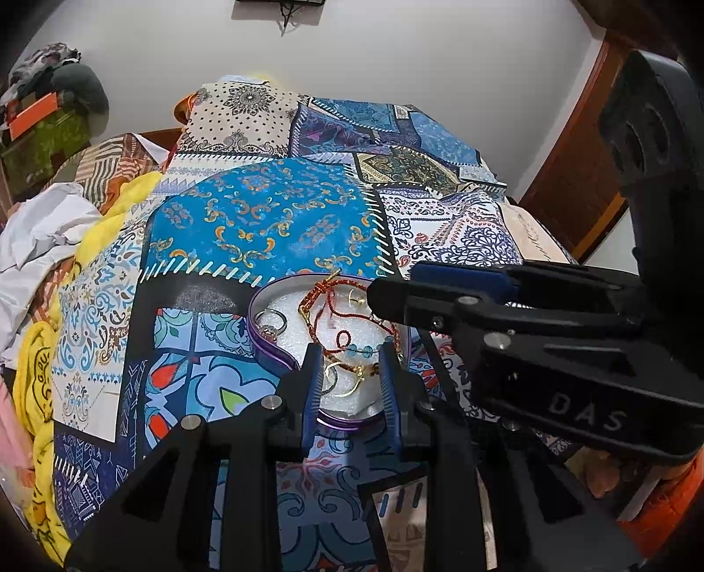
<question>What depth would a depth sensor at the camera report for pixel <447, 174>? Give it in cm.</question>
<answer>48.3</answer>
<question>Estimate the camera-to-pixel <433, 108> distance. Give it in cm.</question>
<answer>130.0</answer>
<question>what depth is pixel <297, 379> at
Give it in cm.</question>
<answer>9.4</answer>
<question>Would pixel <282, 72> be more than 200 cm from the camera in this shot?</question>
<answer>no</answer>
